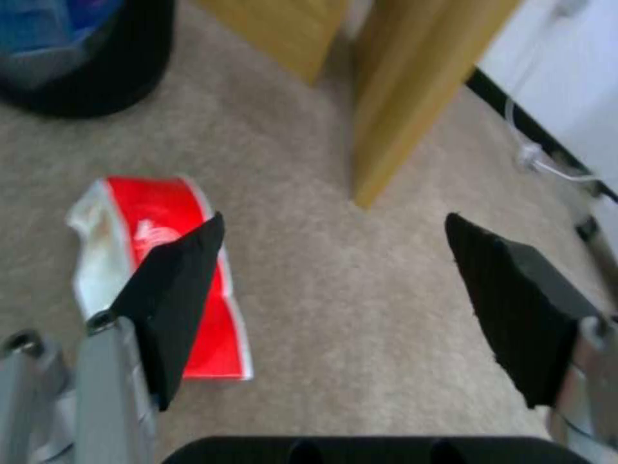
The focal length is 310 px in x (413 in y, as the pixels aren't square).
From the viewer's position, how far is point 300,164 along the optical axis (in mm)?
431

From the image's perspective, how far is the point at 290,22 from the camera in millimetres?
472

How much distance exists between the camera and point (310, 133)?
47.1cm

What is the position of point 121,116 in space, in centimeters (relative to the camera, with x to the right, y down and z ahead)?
(-19.6, -8.8, 32.4)

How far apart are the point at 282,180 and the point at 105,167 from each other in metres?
0.190

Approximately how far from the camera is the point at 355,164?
479 millimetres

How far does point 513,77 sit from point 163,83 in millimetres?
971

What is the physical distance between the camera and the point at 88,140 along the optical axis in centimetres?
29.5

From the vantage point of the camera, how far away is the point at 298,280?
34.4 centimetres

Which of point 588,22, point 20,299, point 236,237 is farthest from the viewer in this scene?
point 588,22

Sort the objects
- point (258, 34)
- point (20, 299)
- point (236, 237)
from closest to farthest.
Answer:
1. point (20, 299)
2. point (236, 237)
3. point (258, 34)

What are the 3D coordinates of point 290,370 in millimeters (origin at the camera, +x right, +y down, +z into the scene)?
(-19, 100, 295)

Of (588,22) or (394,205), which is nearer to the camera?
(394,205)

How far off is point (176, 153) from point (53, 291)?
5.97 inches

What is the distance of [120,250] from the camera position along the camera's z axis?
0.689 ft

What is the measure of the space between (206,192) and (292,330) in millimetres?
143

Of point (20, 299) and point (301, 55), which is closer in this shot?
point (20, 299)

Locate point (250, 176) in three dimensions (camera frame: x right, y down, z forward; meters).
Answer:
(-0.071, -0.048, 0.376)

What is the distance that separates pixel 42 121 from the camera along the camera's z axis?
0.924 feet

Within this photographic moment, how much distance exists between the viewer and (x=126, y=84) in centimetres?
31.9

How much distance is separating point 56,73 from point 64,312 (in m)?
0.171

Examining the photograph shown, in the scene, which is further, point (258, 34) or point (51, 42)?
point (258, 34)

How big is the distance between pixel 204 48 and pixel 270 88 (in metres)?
0.099
